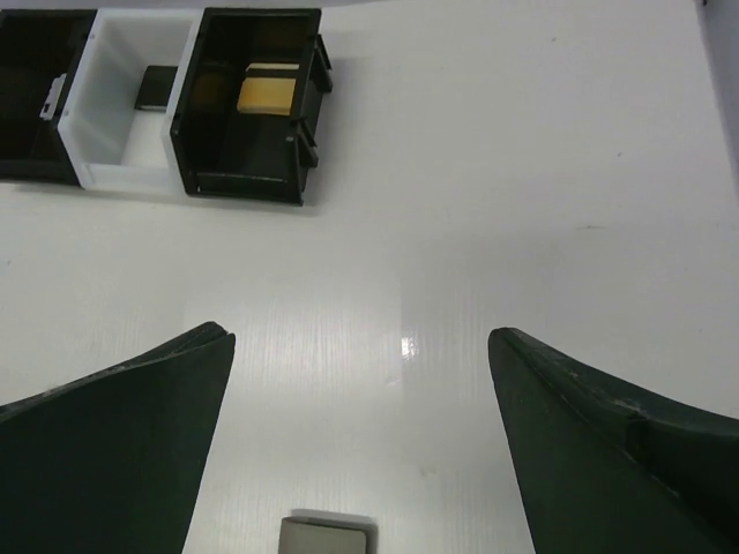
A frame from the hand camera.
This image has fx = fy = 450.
So how far is pixel 713,143 from pixel 337,79?
A) 18.6 centimetres B) 37.2 centimetres C) 74.4 centimetres
=> B) 37.2 centimetres
Can you measure pixel 249,277 to pixel 323,425?
A) 7.8 centimetres B) 32.1 centimetres C) 15.8 centimetres D) 3.8 centimetres
=> C) 15.8 centimetres
Is pixel 75,429 further back in the scene than pixel 554,191?
A) No B) Yes
=> A) No
I'd like to know which is nearer the camera: pixel 323,425 or pixel 330,166.
A) pixel 323,425 B) pixel 330,166
=> A) pixel 323,425
Has pixel 337,79 got more than 30 centimetres of space between it and the camera?
A) Yes B) No
=> A) Yes
